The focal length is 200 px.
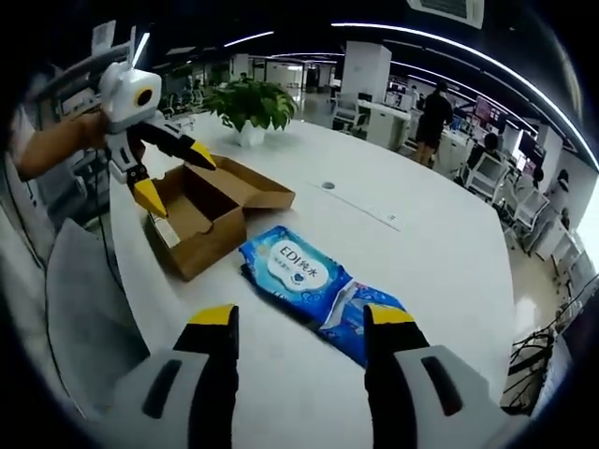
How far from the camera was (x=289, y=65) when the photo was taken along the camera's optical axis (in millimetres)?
4910

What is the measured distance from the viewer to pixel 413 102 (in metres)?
3.960

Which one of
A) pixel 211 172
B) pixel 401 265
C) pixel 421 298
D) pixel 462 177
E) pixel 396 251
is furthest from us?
pixel 462 177

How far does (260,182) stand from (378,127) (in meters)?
2.910

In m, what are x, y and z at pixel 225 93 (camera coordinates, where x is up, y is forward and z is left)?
(0.486, 0.594, 0.285)

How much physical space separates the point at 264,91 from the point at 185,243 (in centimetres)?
66.4

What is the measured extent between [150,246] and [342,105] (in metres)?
3.481

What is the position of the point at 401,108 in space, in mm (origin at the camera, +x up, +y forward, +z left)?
(2961, 4096, -2660)

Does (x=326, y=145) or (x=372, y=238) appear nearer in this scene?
(x=372, y=238)

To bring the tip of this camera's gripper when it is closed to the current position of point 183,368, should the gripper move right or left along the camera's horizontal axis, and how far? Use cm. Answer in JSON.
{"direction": "left", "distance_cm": 5.2}

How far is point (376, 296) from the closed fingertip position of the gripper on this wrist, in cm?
17.9

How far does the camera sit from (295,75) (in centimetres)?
507.0

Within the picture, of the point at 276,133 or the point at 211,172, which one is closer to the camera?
the point at 211,172

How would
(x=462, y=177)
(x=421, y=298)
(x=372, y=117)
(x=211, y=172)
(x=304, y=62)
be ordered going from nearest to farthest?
(x=421, y=298)
(x=211, y=172)
(x=462, y=177)
(x=372, y=117)
(x=304, y=62)

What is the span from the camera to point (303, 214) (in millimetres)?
479

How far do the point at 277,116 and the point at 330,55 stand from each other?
20.065 feet

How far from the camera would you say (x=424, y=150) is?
6.978ft

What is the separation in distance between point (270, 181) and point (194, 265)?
0.947 ft

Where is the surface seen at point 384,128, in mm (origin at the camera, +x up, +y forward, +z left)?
(1449, 2647, -1314)

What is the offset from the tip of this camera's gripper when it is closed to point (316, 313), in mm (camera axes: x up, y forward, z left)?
(-79, 134, -13)

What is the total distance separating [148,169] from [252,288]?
29.03 inches

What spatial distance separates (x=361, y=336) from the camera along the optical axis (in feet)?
0.726

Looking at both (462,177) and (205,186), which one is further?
(462,177)

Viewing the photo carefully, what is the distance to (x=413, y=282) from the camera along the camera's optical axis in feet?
1.117

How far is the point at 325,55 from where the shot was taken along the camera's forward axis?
14.835ft

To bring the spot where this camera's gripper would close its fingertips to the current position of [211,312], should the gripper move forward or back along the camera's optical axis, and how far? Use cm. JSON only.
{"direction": "back", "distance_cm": 3.6}

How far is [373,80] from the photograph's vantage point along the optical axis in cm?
404.2
